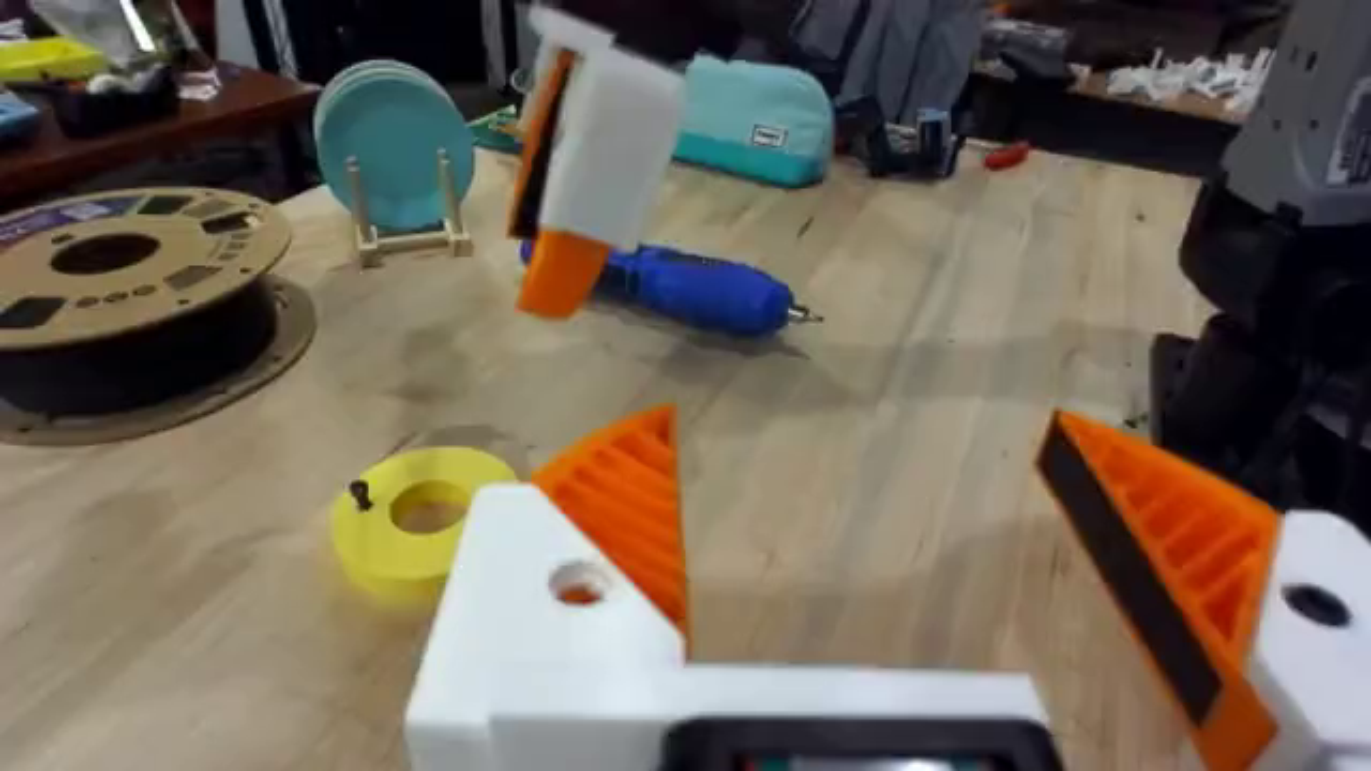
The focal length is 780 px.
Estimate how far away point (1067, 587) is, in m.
0.368
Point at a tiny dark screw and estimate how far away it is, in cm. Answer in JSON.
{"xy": [358, 497], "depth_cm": 36.4}
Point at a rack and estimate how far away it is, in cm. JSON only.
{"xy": [369, 249], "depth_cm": 59.6}
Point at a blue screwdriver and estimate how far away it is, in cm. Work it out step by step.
Pixel: (686, 288)
Opposite edges: (694, 326), (708, 257)
Span in pixels = sqrt((708 - 694)**2 + (326 - 257)**2) = 70 px
Actual span ~ 4.8 cm
Distance from the camera = focal length * actual span / span in pixels = 780 * 4.8 / 70 = 53.5 cm
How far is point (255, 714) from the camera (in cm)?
30.1
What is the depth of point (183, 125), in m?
1.141
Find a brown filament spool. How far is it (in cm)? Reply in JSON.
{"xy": [118, 270], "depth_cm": 44.0}
